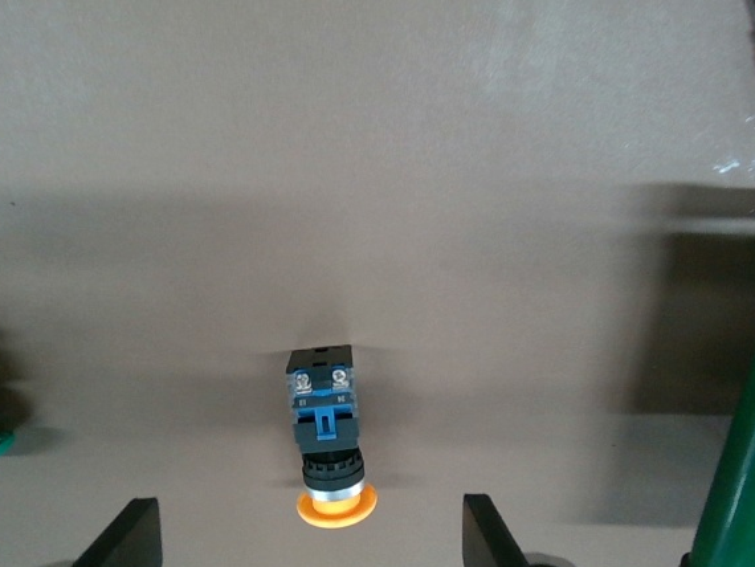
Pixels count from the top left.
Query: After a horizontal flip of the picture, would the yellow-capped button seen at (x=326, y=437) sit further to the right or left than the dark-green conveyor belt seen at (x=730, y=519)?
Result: right
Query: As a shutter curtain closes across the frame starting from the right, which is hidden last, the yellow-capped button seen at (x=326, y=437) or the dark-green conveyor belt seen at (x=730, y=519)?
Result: the yellow-capped button
